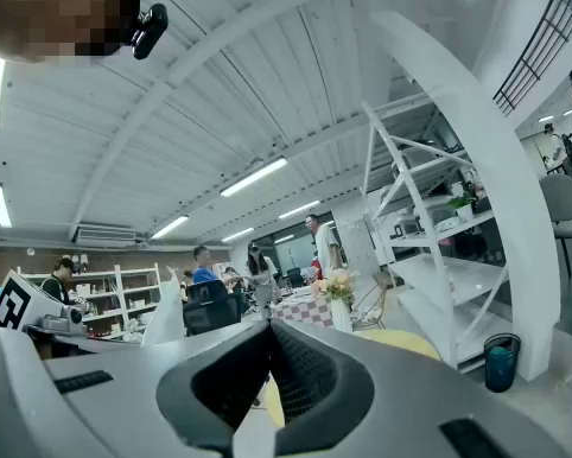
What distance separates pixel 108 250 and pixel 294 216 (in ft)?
16.17

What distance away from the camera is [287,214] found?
484.0cm

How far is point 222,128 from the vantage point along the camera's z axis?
1995 mm

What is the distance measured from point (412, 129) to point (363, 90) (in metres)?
1.20

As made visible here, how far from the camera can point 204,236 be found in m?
5.08

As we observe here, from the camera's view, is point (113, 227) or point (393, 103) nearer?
point (393, 103)

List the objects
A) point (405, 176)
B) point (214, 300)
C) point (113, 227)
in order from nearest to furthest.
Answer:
point (405, 176) < point (214, 300) < point (113, 227)

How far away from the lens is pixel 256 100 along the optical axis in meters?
1.76

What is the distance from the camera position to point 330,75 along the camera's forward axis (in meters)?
1.65

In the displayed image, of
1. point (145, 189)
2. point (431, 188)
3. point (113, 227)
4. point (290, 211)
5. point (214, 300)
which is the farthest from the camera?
point (290, 211)

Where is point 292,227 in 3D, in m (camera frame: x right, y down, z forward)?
(0.181, -0.050, 4.925)

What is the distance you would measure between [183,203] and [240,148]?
72.48 inches

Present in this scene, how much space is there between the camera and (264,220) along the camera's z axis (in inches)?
192.70

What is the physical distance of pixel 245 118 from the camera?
195.9 centimetres

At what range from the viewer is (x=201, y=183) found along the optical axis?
293.6 centimetres

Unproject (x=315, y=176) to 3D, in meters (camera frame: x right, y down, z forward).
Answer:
(0.676, -1.218, 4.038)

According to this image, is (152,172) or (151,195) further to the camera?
(151,195)

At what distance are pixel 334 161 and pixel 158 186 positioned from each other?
339.2cm

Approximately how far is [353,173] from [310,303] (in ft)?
11.87

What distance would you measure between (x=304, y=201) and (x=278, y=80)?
3.34 meters

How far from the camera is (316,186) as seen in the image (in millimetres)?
4499

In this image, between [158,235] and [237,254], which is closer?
[158,235]

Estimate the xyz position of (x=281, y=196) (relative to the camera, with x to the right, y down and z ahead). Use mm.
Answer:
(-104, -850, 4604)
